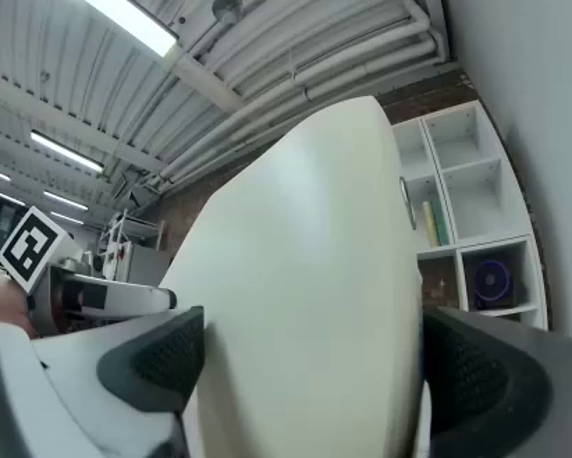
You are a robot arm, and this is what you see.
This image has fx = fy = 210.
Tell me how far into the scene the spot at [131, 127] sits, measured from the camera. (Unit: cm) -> 250cm.
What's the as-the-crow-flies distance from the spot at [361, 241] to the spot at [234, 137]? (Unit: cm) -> 226cm.
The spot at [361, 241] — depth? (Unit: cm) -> 6cm.
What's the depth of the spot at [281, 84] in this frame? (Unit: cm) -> 141cm.
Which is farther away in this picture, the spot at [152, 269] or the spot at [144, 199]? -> The spot at [144, 199].
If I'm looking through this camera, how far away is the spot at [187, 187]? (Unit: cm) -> 328cm.
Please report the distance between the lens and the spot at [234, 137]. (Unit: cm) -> 204cm.
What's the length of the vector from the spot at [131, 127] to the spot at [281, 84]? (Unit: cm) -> 246cm.
